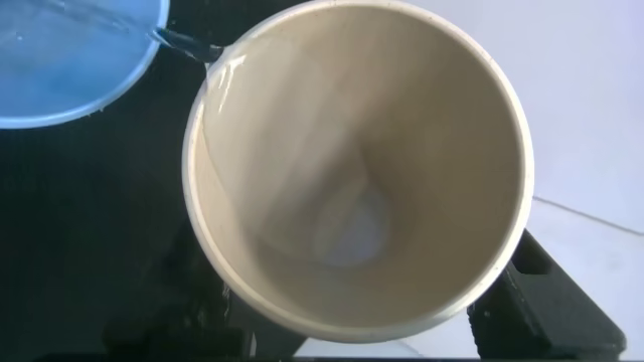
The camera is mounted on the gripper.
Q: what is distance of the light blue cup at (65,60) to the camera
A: 11 centimeters.
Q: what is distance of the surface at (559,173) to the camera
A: 39 centimeters.
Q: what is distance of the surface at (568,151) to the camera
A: 39 centimeters.
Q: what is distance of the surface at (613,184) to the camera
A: 38 centimeters.
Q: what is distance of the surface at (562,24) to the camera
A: 39 centimeters.
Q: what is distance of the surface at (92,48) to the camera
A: 11 centimeters.
